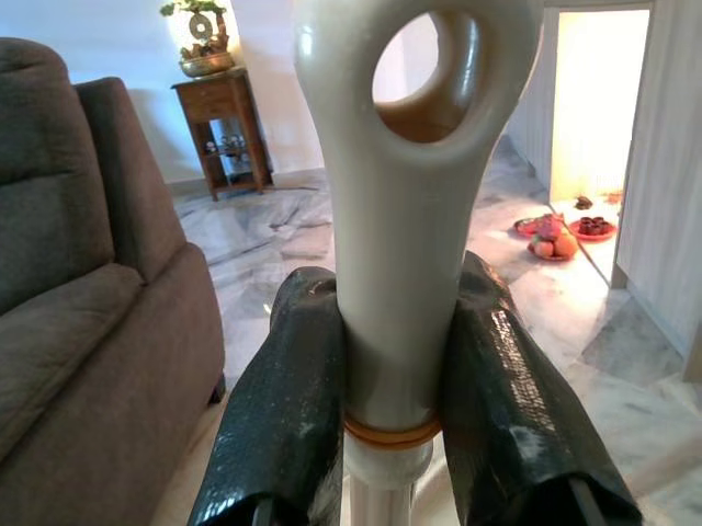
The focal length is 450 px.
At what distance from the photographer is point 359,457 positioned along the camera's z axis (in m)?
0.09

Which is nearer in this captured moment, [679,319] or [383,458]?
[383,458]

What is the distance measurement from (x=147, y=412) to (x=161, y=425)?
5.6 cm

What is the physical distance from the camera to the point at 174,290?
3.133ft

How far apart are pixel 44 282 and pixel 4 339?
0.385 feet

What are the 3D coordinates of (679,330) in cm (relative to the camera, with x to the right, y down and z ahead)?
(75.6, 16.5, 104.5)

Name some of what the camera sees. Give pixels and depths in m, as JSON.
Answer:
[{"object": "brush handle", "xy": [409, 220], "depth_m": 0.063}]

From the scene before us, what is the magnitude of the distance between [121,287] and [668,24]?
1.27 m

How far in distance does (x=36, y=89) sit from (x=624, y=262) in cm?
147.2

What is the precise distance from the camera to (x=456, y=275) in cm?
7.3

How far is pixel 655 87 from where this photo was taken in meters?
1.06

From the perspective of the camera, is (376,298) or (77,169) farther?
(77,169)

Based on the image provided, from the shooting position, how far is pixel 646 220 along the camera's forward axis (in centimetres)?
115.5

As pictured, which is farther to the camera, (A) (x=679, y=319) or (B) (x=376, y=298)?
(A) (x=679, y=319)

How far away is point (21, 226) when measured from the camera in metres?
0.80

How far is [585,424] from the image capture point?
0.07 meters

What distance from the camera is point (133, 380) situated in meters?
0.82

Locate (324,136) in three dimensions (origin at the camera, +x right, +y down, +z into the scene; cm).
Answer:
(-0.4, -1.7, 6.2)
